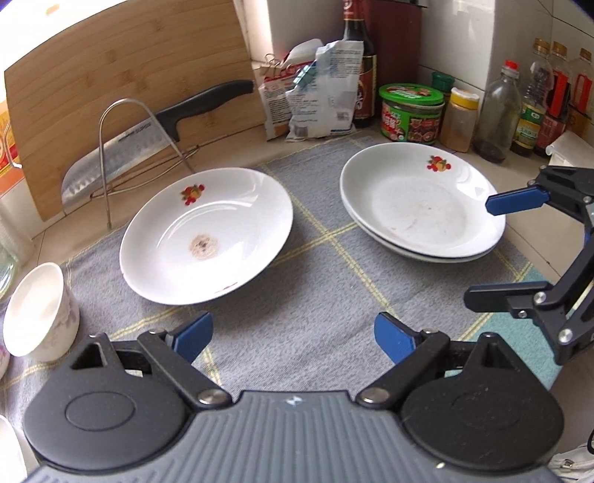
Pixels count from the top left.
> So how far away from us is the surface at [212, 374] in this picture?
about 19.0 centimetres
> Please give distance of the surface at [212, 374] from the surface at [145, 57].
about 36.4 centimetres
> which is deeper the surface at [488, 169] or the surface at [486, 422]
the surface at [488, 169]
